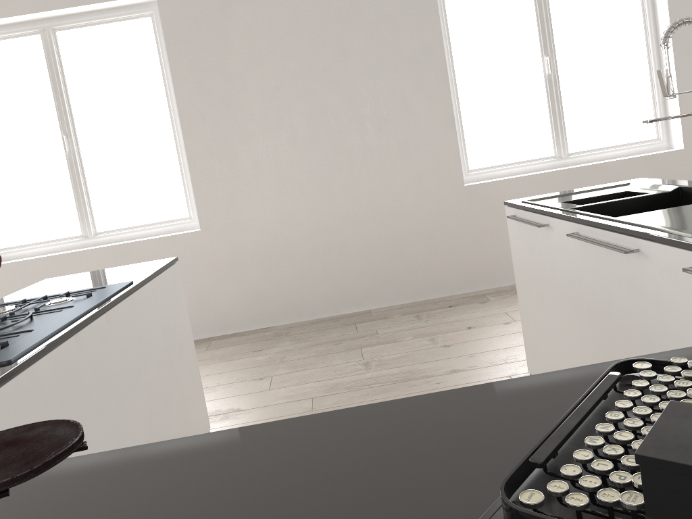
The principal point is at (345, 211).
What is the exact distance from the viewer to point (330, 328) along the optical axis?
4.28 m

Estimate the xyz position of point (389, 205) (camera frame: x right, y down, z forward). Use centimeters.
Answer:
(34, -5, 459)

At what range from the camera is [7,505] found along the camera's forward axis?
64cm

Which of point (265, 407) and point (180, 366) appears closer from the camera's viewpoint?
point (180, 366)

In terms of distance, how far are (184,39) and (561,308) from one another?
3.42 meters

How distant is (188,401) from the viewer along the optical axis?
2404 mm

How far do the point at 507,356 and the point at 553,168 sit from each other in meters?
2.12

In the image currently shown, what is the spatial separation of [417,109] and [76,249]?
287 centimetres

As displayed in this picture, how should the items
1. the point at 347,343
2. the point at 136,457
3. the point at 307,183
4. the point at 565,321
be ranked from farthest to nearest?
the point at 307,183
the point at 347,343
the point at 565,321
the point at 136,457

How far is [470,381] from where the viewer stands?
9.71 feet

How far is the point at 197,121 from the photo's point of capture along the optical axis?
4.47 m

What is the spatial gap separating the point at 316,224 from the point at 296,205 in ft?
0.68

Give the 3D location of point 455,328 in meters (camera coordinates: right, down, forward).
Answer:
(0.70, 0.75, 3.83)

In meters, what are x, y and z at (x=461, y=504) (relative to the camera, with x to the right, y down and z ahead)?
(0.10, 0.25, 0.51)

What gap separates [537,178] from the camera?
462 cm

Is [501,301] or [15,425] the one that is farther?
[501,301]

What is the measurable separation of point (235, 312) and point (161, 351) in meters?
2.47

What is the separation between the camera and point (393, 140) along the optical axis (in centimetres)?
455

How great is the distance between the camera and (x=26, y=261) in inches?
177

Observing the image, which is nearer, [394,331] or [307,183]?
[394,331]

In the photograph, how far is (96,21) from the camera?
4.54m

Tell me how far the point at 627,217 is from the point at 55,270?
412cm

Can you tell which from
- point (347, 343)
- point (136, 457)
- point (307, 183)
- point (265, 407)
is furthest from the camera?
point (307, 183)
